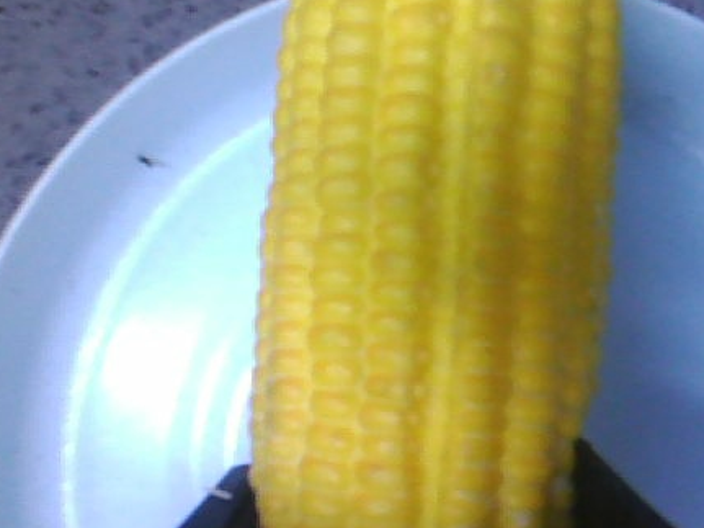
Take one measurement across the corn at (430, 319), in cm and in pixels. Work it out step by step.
True size ~ 4.5 cm
Edge pixels: (258, 309), (600, 330)
Apparent size = sqrt((600 - 258)**2 + (330 - 309)**2) = 343 px
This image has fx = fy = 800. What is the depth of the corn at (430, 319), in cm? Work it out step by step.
Distance = focal length * true size / apparent size = 800 * 4.5 / 343 = 10.5 cm
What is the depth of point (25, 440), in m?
0.158
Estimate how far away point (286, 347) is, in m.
0.100
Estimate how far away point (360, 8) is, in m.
0.101
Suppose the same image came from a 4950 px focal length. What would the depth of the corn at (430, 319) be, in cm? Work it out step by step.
Distance = focal length * true size / apparent size = 4950 * 4.5 / 343 = 64.9 cm
